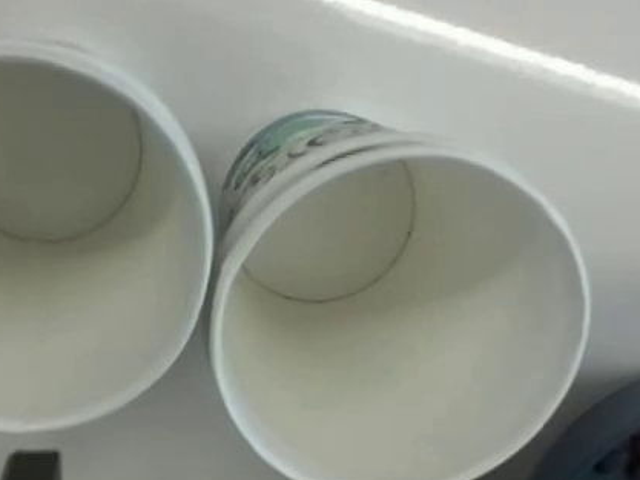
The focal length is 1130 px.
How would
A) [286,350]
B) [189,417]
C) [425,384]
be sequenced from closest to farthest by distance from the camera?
[425,384] → [286,350] → [189,417]

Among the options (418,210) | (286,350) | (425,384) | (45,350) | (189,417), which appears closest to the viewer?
(45,350)

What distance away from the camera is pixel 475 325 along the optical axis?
0.313m

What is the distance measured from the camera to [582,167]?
393 mm

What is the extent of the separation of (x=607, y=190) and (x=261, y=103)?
0.121 m

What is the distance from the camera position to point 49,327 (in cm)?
29.9

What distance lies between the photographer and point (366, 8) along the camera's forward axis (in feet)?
1.195

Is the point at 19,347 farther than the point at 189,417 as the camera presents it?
No

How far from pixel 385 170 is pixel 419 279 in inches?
1.50

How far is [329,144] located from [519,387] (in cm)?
7.8

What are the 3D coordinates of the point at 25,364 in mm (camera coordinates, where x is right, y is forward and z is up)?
(-75, 279, -31)

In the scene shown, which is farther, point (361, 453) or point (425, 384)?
point (425, 384)

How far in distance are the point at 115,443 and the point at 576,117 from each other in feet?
0.626

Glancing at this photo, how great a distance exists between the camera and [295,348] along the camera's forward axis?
339 mm

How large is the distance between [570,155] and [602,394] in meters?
0.092

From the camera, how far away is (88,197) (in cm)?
36.1

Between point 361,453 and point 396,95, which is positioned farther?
point 396,95

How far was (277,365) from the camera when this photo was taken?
0.321 m

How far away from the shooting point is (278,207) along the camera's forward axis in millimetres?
253

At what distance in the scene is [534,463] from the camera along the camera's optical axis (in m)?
0.427

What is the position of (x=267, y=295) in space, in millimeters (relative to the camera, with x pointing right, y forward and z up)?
(-17, 369, -18)

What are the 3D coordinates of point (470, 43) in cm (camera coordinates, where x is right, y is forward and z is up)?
(4.6, 37.4, 6.1)

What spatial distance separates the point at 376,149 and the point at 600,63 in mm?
154
